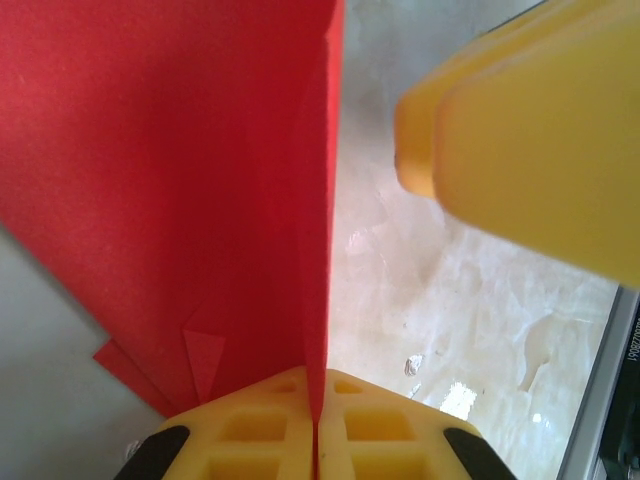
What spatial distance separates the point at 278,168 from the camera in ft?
0.297

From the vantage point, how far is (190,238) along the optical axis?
80 millimetres

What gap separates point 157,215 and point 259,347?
0.121ft

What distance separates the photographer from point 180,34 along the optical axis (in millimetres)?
77

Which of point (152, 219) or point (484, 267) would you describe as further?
point (484, 267)

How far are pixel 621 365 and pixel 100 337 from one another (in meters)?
0.333

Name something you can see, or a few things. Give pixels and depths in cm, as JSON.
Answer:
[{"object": "paper", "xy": [180, 180], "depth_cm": 7.8}]

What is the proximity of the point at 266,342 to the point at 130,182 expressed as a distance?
4.5 centimetres

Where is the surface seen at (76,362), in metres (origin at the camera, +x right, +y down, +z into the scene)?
(-0.041, 0.020, 0.067)

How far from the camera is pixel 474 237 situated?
151mm

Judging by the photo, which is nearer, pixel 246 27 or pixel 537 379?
pixel 246 27

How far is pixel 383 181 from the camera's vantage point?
117mm

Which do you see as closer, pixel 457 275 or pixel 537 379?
pixel 457 275

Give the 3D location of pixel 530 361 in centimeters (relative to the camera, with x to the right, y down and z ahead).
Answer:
(10.3, 5.6, 18.5)

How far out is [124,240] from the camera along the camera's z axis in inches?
2.86

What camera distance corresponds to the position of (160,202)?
0.076 metres

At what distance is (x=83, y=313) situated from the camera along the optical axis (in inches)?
2.67

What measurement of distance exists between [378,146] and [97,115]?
74mm
